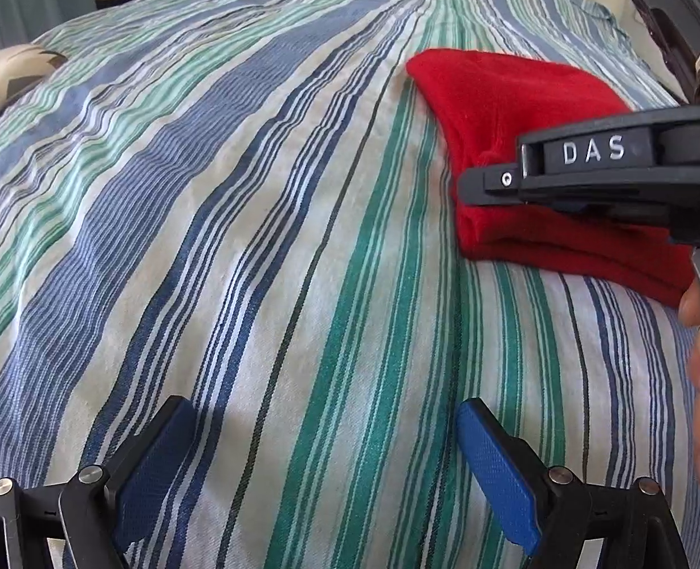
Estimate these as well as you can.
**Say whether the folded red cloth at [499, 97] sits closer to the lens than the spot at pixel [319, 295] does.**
No

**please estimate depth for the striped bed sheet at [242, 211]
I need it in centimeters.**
Roughly 14.7 cm

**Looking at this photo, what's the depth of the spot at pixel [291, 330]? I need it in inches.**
Roughly 4.6 in

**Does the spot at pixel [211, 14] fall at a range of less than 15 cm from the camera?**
No

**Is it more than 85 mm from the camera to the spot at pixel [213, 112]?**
Yes

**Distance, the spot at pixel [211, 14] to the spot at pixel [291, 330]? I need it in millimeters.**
Roughly 527 mm

